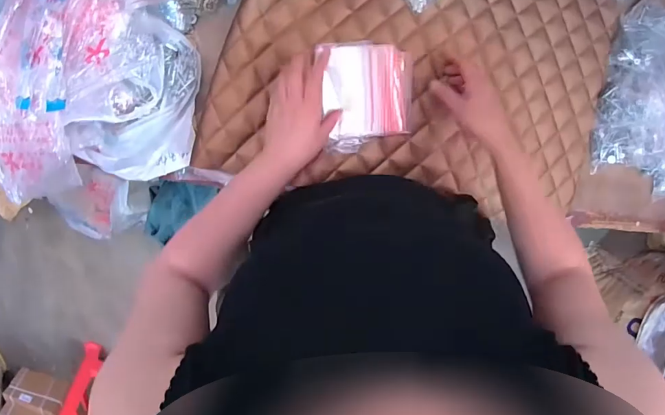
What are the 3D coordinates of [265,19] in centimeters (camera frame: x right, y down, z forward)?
(-10.2, -26.3, 55.5)

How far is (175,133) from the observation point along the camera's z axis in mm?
575

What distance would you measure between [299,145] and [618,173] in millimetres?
570

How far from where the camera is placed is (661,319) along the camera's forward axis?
1191mm

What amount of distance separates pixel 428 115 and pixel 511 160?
0.18 metres

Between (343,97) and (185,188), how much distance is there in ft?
1.78

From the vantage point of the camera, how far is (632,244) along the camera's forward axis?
1.49 meters

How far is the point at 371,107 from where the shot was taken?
1.936 feet

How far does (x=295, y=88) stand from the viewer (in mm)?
520

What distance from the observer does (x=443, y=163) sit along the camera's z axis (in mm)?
633

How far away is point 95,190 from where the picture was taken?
1.31 m

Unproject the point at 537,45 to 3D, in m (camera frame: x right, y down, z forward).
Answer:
(0.329, -0.261, 0.589)

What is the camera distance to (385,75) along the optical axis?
568 mm

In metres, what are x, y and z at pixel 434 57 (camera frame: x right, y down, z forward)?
(0.151, -0.224, 0.592)

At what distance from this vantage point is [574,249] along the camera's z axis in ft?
1.34
